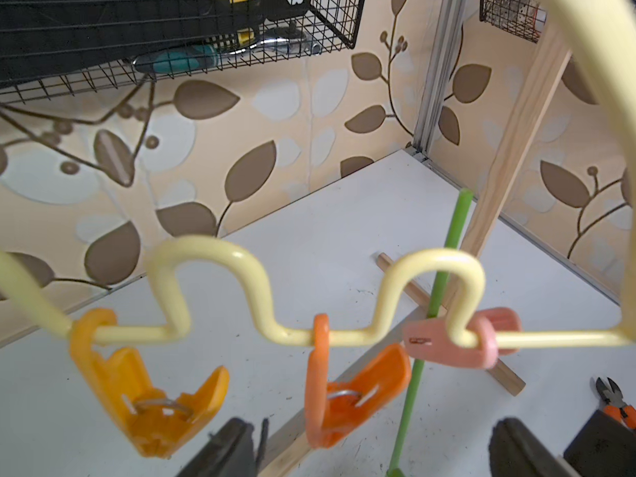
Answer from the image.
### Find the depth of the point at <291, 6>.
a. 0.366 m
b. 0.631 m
a

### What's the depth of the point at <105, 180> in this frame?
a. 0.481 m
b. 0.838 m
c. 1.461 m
a

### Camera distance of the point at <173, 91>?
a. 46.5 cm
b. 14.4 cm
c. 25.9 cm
a

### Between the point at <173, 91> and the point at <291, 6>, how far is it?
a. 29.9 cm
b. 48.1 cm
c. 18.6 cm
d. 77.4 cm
c

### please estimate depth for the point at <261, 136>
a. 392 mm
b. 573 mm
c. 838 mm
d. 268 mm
b

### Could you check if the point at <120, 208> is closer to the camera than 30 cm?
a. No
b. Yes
a

